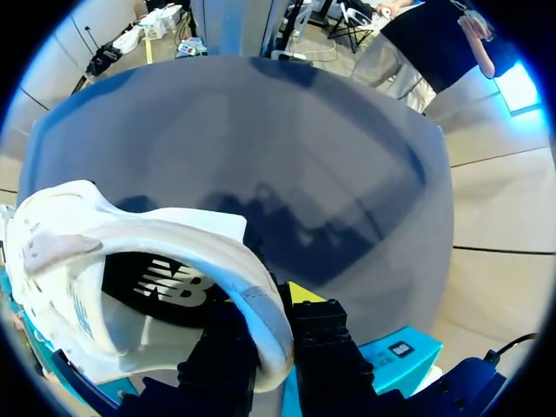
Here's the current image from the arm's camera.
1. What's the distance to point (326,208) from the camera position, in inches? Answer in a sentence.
The scene depth at point (326,208) is 12.0 inches.
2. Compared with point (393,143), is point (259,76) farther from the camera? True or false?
False.
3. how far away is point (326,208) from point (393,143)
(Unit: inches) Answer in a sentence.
Measured in 3D, the distance from point (393,143) to point (326,208) is 10.0 inches.
